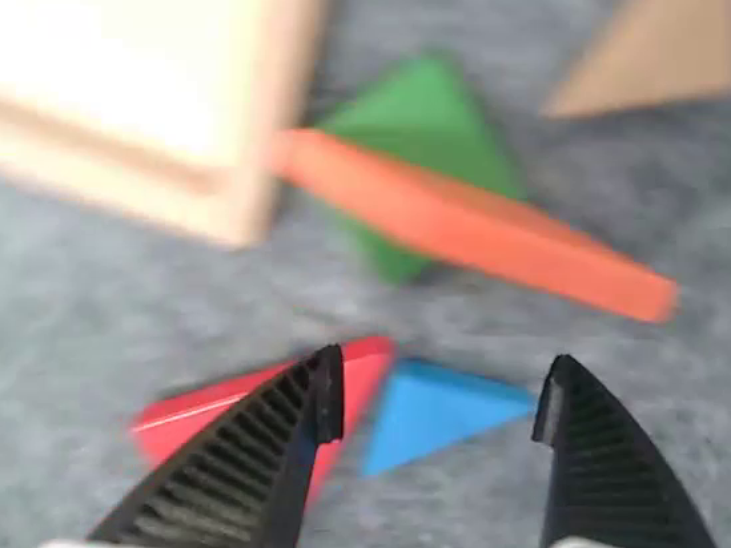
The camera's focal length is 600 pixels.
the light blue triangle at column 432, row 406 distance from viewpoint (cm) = 14
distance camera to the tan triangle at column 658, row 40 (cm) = 11
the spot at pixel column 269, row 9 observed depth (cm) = 11
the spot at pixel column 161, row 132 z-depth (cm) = 12
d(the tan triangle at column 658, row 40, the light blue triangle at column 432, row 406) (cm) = 9
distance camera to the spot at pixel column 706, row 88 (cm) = 11
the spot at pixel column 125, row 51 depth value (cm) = 12
